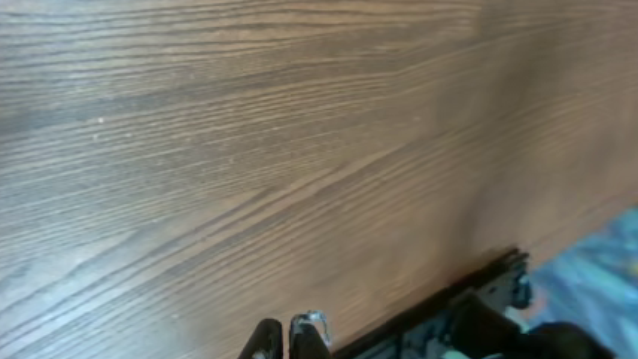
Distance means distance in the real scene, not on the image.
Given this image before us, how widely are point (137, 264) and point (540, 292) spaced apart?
3.502ft

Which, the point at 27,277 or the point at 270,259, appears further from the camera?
the point at 270,259

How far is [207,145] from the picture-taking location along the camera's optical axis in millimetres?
338

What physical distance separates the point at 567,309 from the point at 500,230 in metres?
0.620

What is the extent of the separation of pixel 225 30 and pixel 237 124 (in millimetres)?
66

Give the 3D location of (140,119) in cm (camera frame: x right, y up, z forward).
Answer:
(-11.4, 3.8, 30.3)

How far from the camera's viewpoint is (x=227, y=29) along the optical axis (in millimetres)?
320

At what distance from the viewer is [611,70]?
0.683 meters

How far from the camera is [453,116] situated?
499 mm

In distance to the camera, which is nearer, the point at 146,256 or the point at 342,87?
the point at 146,256

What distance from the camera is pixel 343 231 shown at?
45.2 centimetres

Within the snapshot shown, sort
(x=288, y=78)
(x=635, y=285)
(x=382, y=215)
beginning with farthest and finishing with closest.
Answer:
(x=635, y=285) > (x=382, y=215) > (x=288, y=78)

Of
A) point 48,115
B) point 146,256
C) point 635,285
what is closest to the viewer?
point 48,115

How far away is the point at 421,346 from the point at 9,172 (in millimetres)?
453

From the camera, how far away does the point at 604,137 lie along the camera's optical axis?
29.01 inches

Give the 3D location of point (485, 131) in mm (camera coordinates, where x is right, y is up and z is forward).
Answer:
(182, 52, 542)

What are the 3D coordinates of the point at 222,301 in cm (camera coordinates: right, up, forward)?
(-7.8, -9.9, 39.0)

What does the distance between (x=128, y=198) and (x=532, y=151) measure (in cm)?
49.9

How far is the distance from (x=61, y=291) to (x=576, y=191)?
69.8 cm

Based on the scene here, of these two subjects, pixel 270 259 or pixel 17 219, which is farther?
pixel 270 259

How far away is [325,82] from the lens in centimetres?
38.6

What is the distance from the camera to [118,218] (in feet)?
1.030

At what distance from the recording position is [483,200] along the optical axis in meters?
0.586
